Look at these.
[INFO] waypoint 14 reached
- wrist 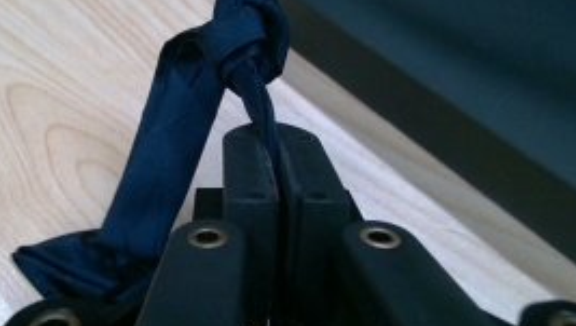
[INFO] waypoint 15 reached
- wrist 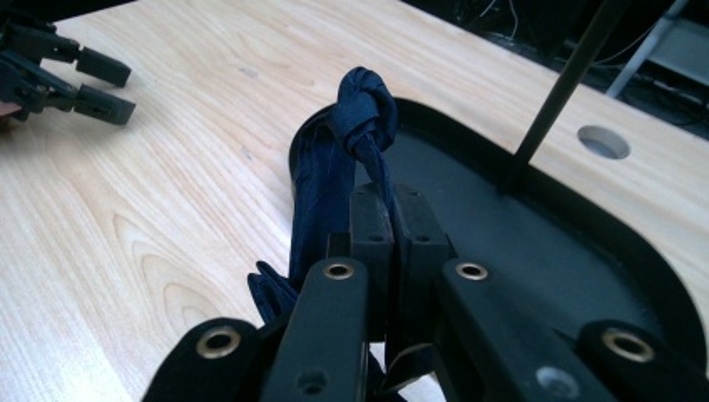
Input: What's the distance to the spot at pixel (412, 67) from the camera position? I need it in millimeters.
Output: 417
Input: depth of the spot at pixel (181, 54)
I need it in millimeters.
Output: 406
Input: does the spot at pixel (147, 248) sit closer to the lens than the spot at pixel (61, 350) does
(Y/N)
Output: N
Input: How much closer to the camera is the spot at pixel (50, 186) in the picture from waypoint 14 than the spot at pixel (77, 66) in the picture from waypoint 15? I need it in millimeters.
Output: 174
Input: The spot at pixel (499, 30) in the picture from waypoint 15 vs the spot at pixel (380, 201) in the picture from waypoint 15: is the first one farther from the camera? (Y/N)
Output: Y
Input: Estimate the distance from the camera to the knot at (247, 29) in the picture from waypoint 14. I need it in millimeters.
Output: 103
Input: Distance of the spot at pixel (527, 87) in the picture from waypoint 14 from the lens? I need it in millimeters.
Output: 194
